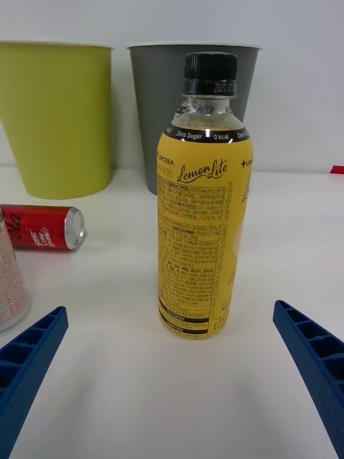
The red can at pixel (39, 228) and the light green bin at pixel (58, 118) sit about 0.19 m from each other.
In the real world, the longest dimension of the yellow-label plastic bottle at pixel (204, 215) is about 0.21 m.
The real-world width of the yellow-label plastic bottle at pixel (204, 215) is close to 0.06 m.
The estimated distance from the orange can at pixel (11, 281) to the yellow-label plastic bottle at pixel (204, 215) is 0.18 m.
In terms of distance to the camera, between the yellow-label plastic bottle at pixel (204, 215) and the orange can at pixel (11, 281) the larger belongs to the orange can.
